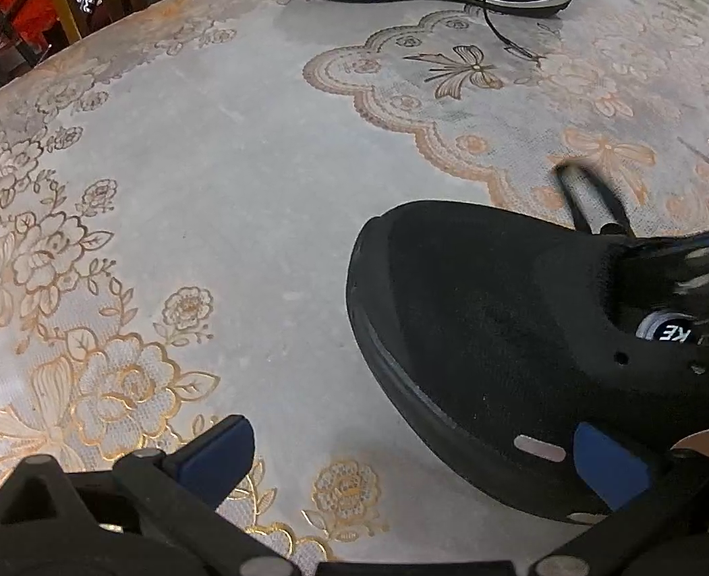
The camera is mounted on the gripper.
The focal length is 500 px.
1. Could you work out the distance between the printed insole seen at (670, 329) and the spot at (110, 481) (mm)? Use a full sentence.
The 3D distance between the printed insole seen at (670, 329) and the spot at (110, 481) comes to 153 millimeters.
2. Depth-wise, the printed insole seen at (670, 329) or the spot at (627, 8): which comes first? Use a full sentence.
Of the printed insole seen at (670, 329) and the spot at (627, 8), nearest the camera position is the printed insole seen at (670, 329).
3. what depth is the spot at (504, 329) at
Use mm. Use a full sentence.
Looking through the camera, the spot at (504, 329) is about 149 millimeters away.
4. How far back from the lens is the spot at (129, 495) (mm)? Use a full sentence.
The scene depth at the spot at (129, 495) is 79 millimeters.
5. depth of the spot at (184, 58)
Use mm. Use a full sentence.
Measured from the camera, the spot at (184, 58) is 373 millimeters away.
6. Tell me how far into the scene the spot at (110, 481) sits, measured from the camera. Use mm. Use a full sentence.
Seen from the camera, the spot at (110, 481) lies at a depth of 85 millimeters.
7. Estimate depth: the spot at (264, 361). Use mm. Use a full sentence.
The distance from the camera to the spot at (264, 361) is 217 millimeters.
